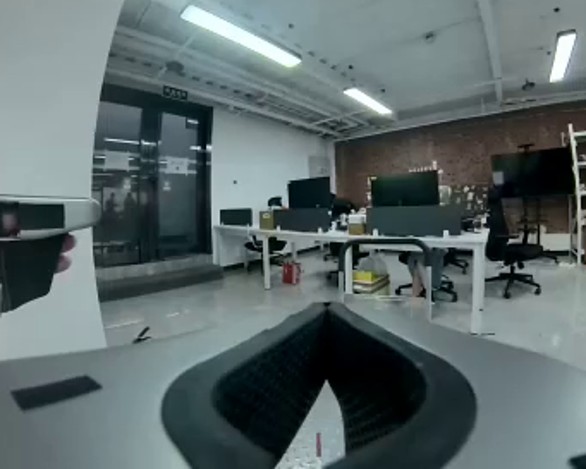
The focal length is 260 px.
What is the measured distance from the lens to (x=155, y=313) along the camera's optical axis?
2.489 m

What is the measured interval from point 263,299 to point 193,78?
117.87 inches

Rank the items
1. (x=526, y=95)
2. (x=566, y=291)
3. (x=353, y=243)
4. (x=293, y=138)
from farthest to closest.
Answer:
(x=293, y=138)
(x=526, y=95)
(x=566, y=291)
(x=353, y=243)

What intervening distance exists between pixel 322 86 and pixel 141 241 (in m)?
3.314

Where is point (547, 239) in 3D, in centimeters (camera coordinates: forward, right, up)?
(302.6, 396.3, -29.5)

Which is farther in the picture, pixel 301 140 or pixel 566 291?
pixel 301 140

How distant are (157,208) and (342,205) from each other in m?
2.483

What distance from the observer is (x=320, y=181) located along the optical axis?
101.90 inches

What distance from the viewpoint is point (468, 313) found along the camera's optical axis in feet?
6.629

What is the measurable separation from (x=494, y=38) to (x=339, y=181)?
13.284ft

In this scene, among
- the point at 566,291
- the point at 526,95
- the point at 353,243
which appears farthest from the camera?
the point at 526,95

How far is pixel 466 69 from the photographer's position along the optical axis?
257.8cm

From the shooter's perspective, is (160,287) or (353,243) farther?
(160,287)

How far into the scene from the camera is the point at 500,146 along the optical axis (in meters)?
3.227

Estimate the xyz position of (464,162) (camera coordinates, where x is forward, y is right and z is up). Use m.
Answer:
(3.684, 2.898, 1.132)

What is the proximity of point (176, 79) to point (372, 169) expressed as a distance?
3.780m

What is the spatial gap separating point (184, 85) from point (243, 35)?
71.85 inches

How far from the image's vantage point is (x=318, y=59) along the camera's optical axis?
266.2 cm

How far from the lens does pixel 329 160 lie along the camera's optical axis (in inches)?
217.03

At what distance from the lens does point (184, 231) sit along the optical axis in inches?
144.27

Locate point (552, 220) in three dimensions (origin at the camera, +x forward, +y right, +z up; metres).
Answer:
(2.909, 3.991, 0.002)

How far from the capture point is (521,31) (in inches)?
61.82

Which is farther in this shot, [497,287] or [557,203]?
[557,203]
